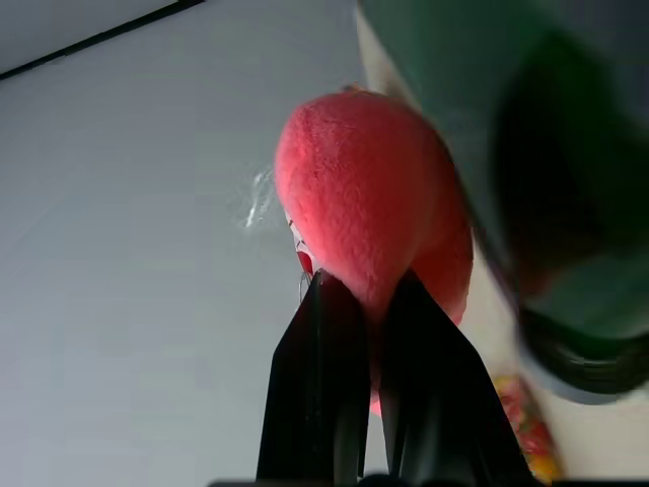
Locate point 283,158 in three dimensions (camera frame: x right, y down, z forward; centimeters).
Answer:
(-0.9, -1.8, 8.4)

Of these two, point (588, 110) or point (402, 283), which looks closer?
point (402, 283)

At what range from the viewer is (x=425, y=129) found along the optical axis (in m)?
0.091

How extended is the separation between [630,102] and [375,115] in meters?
0.060

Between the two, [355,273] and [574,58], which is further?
[574,58]

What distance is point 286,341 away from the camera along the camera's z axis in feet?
0.215

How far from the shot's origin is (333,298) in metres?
0.068

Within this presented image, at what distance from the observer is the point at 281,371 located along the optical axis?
6.3cm

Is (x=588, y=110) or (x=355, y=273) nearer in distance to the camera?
(x=355, y=273)

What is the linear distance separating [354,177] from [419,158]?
18mm

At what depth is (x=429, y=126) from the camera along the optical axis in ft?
0.315

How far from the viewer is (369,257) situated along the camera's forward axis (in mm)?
69

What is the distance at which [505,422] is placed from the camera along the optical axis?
60 millimetres

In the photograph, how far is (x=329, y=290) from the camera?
6.9 centimetres

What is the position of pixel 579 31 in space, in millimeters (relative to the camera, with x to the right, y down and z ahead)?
(61, -51, 94)

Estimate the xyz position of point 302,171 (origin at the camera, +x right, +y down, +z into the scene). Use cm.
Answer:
(-0.4, -1.4, 7.7)

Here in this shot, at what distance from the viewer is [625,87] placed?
0.295 ft

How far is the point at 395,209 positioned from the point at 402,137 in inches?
0.71

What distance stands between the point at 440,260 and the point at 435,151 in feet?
0.081
